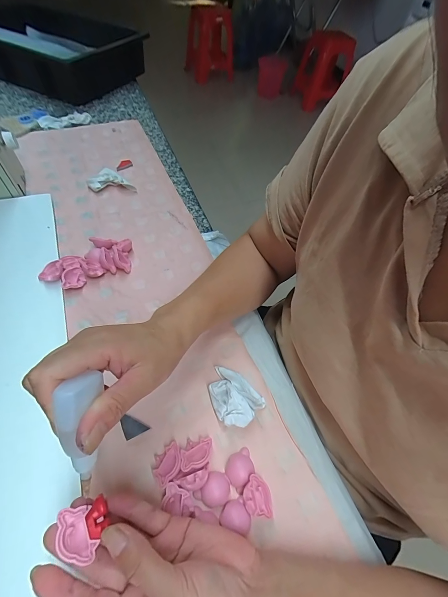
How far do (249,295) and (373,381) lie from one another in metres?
0.161

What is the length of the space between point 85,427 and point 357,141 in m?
0.259

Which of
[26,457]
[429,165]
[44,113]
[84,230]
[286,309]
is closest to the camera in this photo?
[429,165]

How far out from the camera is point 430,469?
0.190m

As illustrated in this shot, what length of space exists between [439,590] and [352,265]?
0.264m

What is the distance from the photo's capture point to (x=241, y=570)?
0.193m

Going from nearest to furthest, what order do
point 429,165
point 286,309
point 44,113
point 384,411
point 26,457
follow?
point 429,165 < point 384,411 < point 26,457 < point 286,309 < point 44,113

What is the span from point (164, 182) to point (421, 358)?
51.1 cm

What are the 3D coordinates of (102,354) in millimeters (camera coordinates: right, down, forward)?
(-84, 39, 187)

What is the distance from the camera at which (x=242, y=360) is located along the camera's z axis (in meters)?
0.339

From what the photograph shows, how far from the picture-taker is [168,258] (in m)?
0.424

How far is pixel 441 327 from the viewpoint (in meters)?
0.169

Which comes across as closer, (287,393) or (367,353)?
(367,353)

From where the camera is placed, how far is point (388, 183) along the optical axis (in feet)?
0.606

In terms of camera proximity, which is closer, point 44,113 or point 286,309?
point 286,309

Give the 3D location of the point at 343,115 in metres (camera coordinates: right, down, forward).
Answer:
(0.087, -0.134, 0.199)

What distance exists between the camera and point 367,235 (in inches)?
8.02

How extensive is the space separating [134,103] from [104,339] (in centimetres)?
80.7

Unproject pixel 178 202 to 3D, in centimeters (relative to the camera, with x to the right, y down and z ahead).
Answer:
(-8.6, -18.0, 50.9)

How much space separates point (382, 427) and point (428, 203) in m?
0.168

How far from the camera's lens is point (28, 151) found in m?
0.590

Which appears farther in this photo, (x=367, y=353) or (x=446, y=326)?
(x=367, y=353)

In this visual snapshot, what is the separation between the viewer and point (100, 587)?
0.191m
